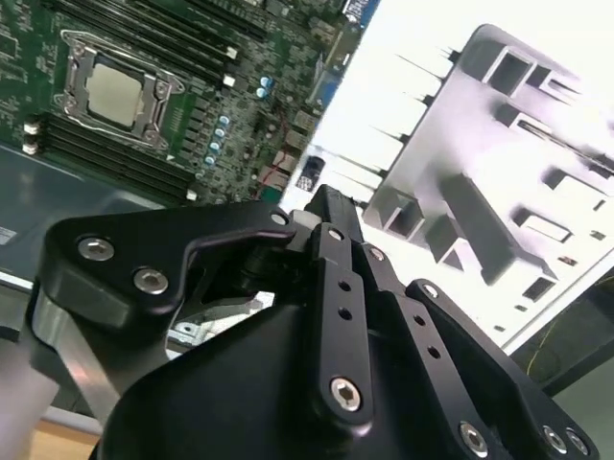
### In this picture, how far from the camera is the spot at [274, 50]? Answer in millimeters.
303

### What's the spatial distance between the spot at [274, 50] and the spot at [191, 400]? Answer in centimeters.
29.7

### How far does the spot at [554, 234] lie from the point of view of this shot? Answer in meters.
0.386

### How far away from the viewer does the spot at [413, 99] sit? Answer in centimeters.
33.7

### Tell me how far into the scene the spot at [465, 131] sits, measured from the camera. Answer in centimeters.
34.5

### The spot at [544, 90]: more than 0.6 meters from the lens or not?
no

